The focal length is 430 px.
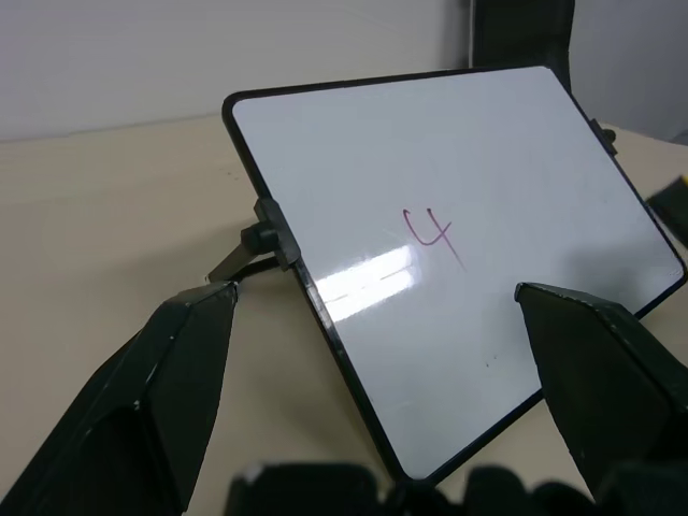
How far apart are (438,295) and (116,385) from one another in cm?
17.3

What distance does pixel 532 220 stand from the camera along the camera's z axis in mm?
266

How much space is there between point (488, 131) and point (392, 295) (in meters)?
0.15

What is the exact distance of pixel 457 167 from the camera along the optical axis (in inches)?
10.10

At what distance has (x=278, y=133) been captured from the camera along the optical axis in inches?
8.40

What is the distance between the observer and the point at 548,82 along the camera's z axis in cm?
33.7

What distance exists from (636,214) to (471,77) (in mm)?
161

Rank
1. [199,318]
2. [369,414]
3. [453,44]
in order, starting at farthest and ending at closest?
1. [453,44]
2. [369,414]
3. [199,318]

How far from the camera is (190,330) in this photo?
7.3cm

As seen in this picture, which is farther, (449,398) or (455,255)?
(455,255)

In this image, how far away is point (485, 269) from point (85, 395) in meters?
0.21

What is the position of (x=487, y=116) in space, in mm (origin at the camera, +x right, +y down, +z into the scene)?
(97, -98, 287)

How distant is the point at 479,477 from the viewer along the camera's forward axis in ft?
0.17

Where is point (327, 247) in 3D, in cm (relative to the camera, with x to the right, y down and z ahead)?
(-0.8, -0.6, 20.0)

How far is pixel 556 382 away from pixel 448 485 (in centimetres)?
12.4

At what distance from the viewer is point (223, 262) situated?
0.809 ft

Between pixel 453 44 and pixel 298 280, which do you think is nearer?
pixel 298 280

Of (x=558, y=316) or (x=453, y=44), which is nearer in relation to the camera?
(x=558, y=316)

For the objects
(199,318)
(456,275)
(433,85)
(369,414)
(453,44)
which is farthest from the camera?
(453,44)

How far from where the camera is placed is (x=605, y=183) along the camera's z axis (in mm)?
316

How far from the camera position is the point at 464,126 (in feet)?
0.90

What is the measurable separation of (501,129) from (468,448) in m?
0.21

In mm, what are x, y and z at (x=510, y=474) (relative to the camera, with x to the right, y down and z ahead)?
(21, 26, 53)
